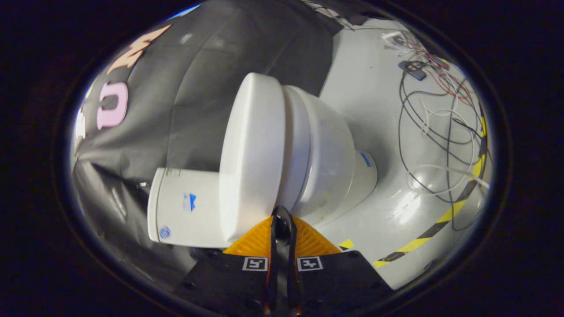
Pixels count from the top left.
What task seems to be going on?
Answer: A gripper seems to be handling the seat or lid of a toilet.
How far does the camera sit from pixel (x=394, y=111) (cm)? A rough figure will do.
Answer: Roughly 30 cm
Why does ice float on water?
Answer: Ice floats because it is less dense than liquid water.
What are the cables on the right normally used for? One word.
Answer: Wiring
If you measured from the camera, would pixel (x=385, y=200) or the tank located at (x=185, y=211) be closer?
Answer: Pixel (x=385, y=200)
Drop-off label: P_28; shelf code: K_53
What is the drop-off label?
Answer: It's P_28.
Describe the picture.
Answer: A fisheye view shows a gripper in front of a white toilet, with a black sheet on the left and loose cables on a grey floor to the right.
